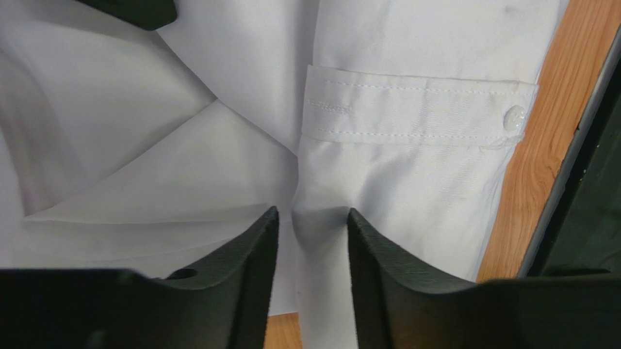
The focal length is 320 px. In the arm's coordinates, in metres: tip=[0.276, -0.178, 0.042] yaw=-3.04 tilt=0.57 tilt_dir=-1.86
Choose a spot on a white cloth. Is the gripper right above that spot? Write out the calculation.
White cloth: pixel (147, 163)
Spot straight below the gripper: (313, 217)
Offset right in the picture ≈ -0.073 m
Offset up in the picture ≈ 0.027 m
Picture right, in the arm's axes = (cos(yaw), sin(yaw)) = (cos(-3.04), sin(-3.04)) = (-0.995, -0.101)
Picture up, in the arm's axes = (-sin(yaw), cos(yaw)) = (0.101, -0.995)
Move = offset right × picture right + offset up × picture up = -0.073 × (-0.995, -0.101) + 0.027 × (0.101, -0.995) = (0.075, -0.019) m
Target = tip + move = (0.276, -0.178) + (0.075, -0.019) = (0.351, -0.197) m
Length of the move = √(0.075² + (-0.019)²) = 0.077 m
Lined up (within 0.02 m)? 0.077 ≥ 0.02, so no
